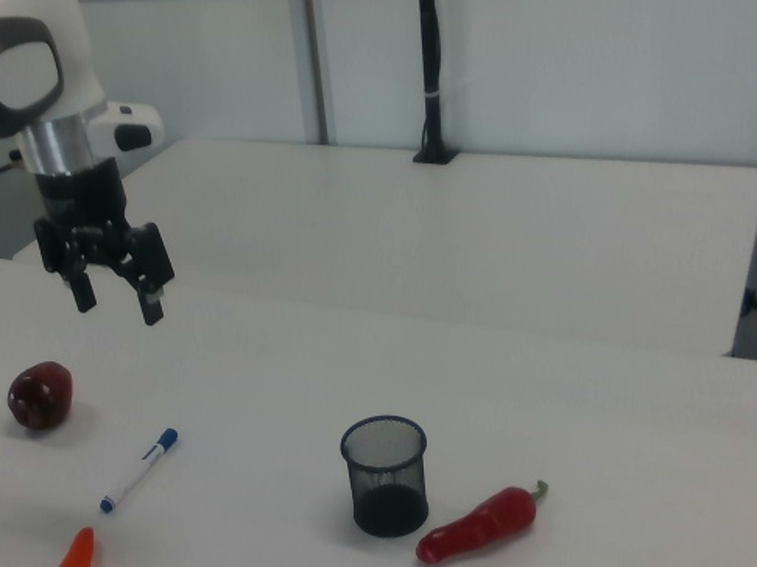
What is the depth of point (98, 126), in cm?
83.7
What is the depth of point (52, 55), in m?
0.771
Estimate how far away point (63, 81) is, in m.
0.807
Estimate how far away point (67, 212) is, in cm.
87.1
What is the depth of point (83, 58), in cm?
81.9
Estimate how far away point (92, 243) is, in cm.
90.1
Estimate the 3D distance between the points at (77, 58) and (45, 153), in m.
0.087
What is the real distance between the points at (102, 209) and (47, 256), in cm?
11.8
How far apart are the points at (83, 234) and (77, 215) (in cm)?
4.5
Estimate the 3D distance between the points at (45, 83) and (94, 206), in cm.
13.5
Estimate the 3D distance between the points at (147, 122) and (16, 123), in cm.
13.2
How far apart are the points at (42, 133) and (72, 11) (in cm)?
10.5
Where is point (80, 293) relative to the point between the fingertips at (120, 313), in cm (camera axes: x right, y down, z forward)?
-4.3, -2.1, 0.7
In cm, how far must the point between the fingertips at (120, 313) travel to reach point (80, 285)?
5.2
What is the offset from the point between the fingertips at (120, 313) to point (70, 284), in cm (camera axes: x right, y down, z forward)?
-5.1, -3.0, 0.0
